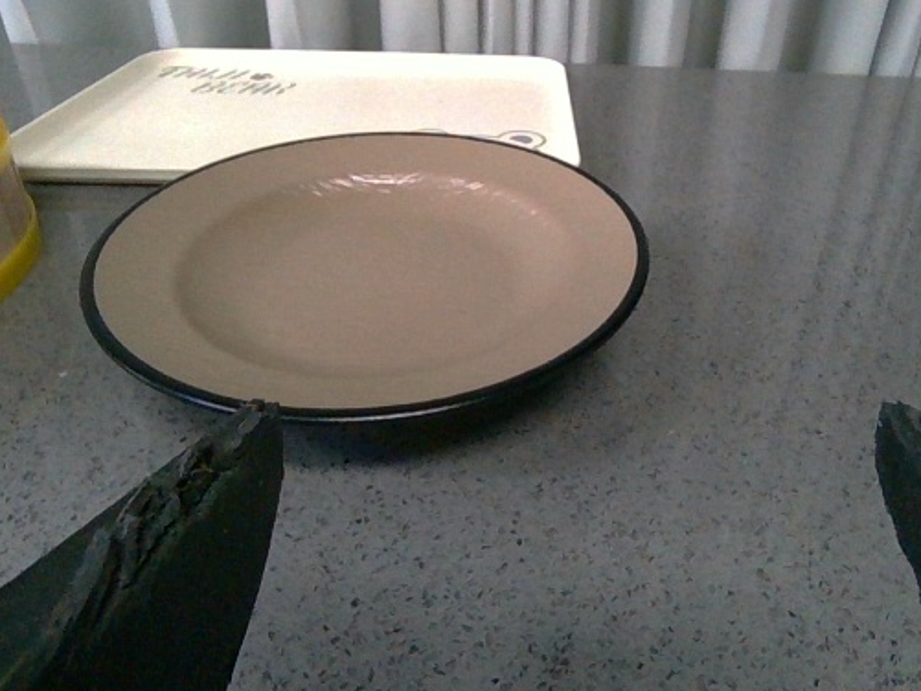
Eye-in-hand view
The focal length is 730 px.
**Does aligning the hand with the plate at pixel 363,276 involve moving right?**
nope

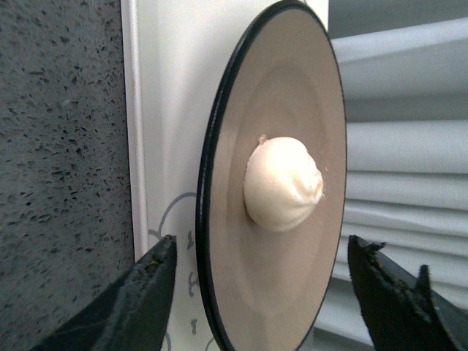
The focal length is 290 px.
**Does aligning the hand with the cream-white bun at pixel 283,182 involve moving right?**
yep

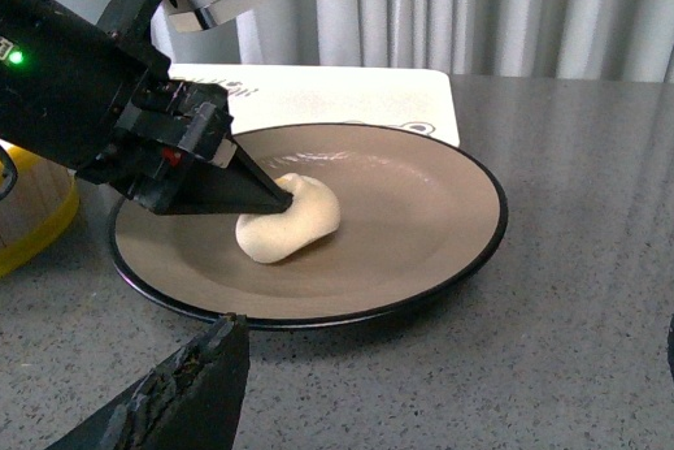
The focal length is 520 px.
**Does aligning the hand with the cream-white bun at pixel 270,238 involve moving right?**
nope

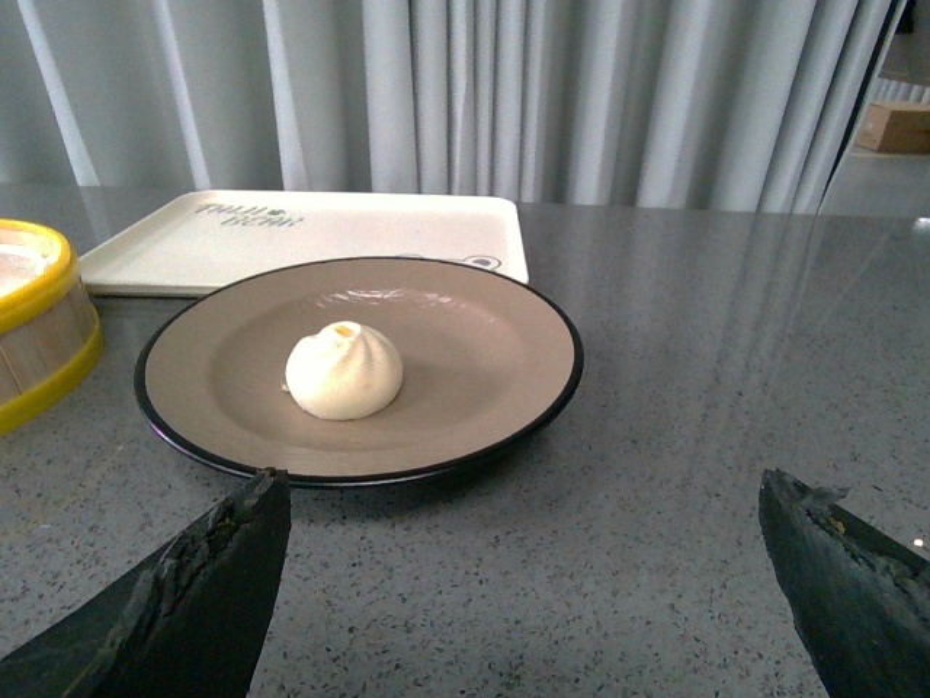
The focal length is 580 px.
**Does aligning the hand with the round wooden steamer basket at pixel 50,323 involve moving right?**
nope

